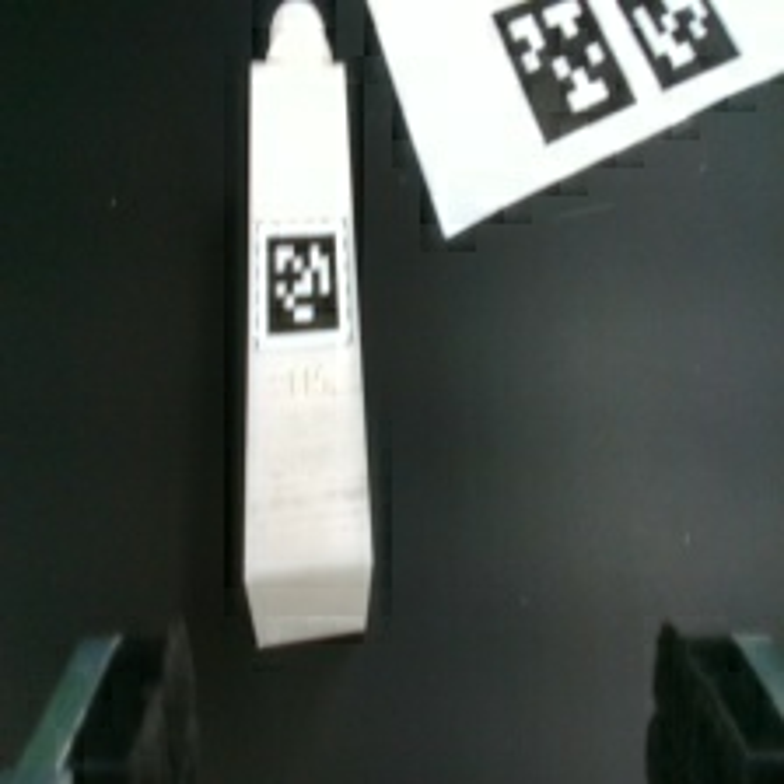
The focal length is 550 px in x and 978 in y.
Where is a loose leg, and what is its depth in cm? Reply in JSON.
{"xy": [306, 351], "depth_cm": 15.4}
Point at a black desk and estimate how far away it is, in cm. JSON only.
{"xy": [526, 491], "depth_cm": 18.1}
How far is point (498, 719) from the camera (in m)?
0.16
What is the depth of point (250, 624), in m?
0.16
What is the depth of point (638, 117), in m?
0.24
